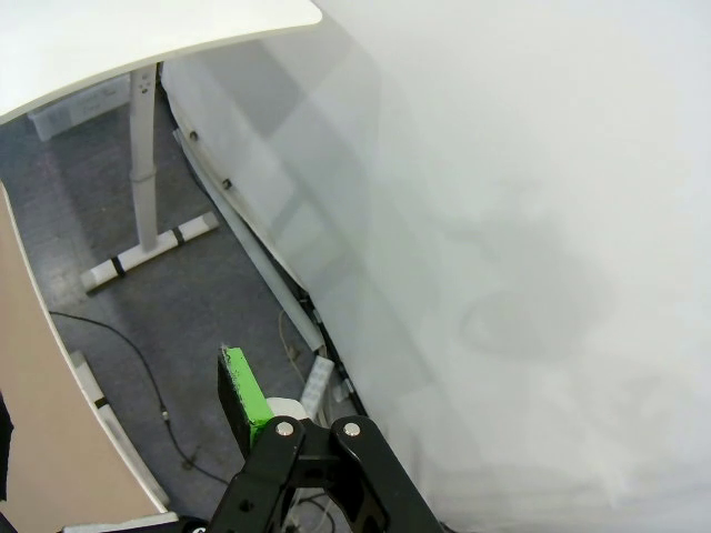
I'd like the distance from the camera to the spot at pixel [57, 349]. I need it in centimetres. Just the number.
39.2

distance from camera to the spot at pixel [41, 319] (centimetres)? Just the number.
40.8

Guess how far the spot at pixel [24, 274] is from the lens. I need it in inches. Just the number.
17.1

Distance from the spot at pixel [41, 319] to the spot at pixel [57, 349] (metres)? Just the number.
0.056

